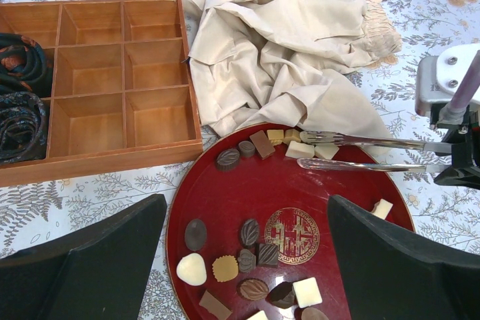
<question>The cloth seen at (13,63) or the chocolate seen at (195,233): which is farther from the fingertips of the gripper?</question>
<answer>cloth</answer>
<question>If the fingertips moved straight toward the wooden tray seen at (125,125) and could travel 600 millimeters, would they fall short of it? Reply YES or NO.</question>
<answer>NO.</answer>
